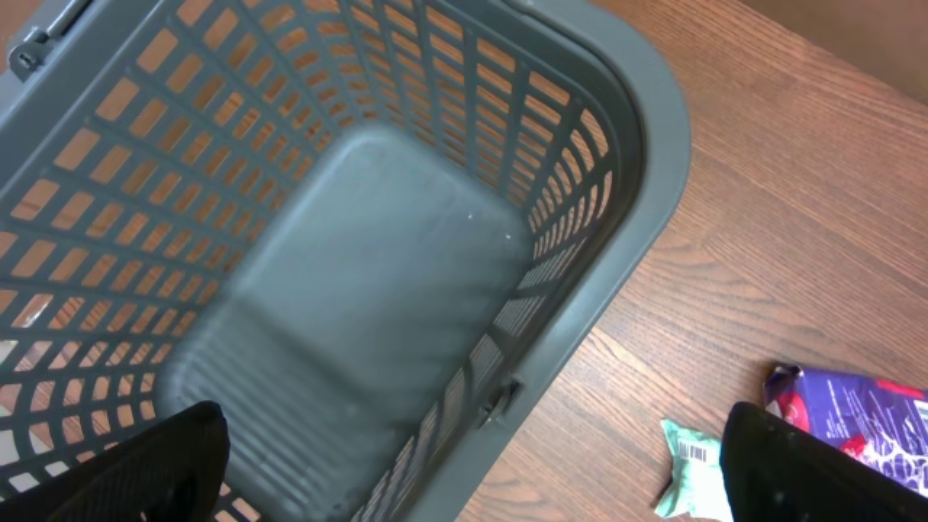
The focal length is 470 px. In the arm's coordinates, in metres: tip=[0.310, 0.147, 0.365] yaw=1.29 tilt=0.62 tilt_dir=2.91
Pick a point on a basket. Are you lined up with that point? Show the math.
Basket: pixel (340, 195)
Going straight down, the gripper lands at: (479, 358)
Gap right in the image ≈ -0.144 m
Gap up in the image ≈ 0.164 m
Image right, in the arm's axes = (cos(yaw), sin(yaw)) = (cos(1.29), sin(1.29)) = (0.277, 0.961)
Image up, in the arm's axes = (-sin(yaw), cos(yaw)) = (-0.961, 0.277)
Move = gap right * image right + gap up * image up = -0.144 * (0.277, 0.961) + 0.164 * (-0.961, 0.277) = (-0.197, -0.093) m
New position = tip + move = (0.310, 0.147) + (-0.197, -0.093) = (0.113, 0.054) m
Distance to move = sqrt((-0.197)^2 + (-0.093)^2) = 0.218 m
Lined up (within 0.02 m)? 0.218 >= 0.02, so no
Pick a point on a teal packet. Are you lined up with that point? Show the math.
Teal packet: pixel (693, 495)
Going straight down, the gripper lands at: (479, 358)
Gap right in the image ≈ 0.193 m
Gap up in the image ≈ -0.119 m
Image right, in the arm's axes = (cos(yaw), sin(yaw)) = (cos(1.29), sin(1.29)) = (0.277, 0.961)
Image up, in the arm's axes = (-sin(yaw), cos(yaw)) = (-0.961, 0.277)
Move = gap right * image right + gap up * image up = 0.193 * (0.277, 0.961) + (-0.119) * (-0.961, 0.277) = (0.168, 0.153) m
New position = tip + move = (0.310, 0.147) + (0.168, 0.153) = (0.478, 0.300) m
Distance to move = sqrt(0.168^2 + 0.153^2) = 0.227 m
Lined up (within 0.02 m)? 0.227 >= 0.02, so no
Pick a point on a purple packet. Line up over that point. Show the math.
Purple packet: pixel (862, 412)
Going straight down, the gripper lands at: (479, 358)
Gap right in the image ≈ 0.308 m
Gap up in the image ≈ -0.038 m
Image right, in the arm's axes = (cos(yaw), sin(yaw)) = (cos(1.29), sin(1.29)) = (0.277, 0.961)
Image up, in the arm's axes = (-sin(yaw), cos(yaw)) = (-0.961, 0.277)
Move = gap right * image right + gap up * image up = 0.308 * (0.277, 0.961) + (-0.038) * (-0.961, 0.277) = (0.122, 0.285) m
New position = tip + move = (0.310, 0.147) + (0.122, 0.285) = (0.432, 0.432) m
Distance to move = sqrt(0.122^2 + 0.285^2) = 0.310 m
Lined up before the move (within 0.02 m)? 0.310 >= 0.02, so no
